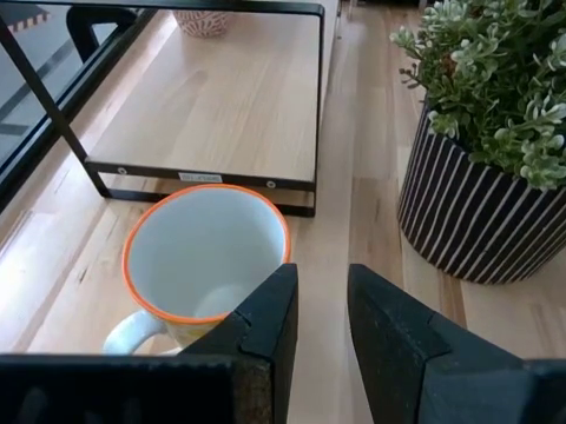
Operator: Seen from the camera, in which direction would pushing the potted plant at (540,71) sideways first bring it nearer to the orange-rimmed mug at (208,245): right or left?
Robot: Left
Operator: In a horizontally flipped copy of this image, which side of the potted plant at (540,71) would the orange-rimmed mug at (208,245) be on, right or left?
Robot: Right
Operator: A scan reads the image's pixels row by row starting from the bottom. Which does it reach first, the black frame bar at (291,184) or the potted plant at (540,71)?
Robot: The black frame bar
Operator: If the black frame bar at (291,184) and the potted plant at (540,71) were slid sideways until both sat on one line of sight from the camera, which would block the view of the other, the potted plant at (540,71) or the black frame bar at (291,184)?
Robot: The potted plant
